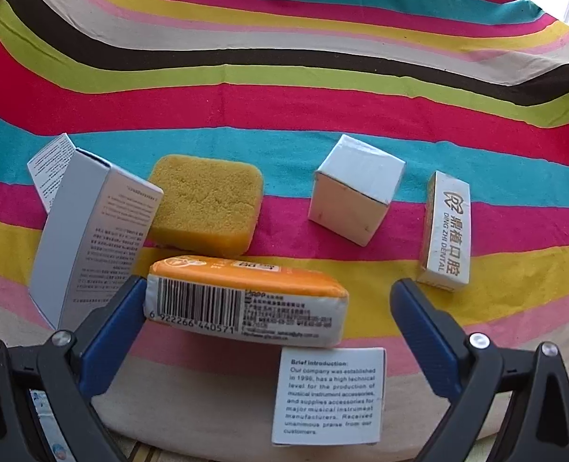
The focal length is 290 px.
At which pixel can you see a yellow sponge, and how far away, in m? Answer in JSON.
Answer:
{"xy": [206, 207], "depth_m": 0.143}

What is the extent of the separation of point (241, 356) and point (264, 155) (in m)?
0.134

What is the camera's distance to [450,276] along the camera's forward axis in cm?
14.1

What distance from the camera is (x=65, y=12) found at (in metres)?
0.204

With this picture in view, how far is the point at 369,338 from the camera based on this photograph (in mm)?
141

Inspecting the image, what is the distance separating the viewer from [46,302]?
0.324 ft

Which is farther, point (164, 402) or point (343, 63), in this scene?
point (343, 63)

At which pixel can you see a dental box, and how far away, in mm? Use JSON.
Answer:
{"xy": [447, 231], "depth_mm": 155}

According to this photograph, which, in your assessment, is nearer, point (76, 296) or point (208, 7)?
point (76, 296)

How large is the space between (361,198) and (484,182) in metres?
0.145

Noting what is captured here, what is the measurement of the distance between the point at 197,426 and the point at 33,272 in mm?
111

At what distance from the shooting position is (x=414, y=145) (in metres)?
0.213

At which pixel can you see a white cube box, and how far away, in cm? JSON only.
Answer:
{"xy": [355, 188], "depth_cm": 13.4}

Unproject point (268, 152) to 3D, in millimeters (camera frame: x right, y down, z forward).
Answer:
(-12, -56, 202)

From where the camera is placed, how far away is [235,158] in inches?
7.81

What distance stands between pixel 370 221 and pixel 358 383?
0.081 m

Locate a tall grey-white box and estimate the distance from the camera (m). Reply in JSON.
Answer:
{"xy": [93, 240], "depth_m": 0.104}

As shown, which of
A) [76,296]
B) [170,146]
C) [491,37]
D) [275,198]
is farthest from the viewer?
[491,37]

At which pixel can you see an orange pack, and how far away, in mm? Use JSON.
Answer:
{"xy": [244, 301], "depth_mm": 98}

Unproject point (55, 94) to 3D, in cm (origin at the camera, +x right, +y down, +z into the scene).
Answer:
(-25.6, -14.2, 22.0)

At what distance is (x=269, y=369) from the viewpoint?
5.23 inches

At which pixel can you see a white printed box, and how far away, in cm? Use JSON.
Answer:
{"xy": [331, 395], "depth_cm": 9.3}

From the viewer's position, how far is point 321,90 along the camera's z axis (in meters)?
0.245
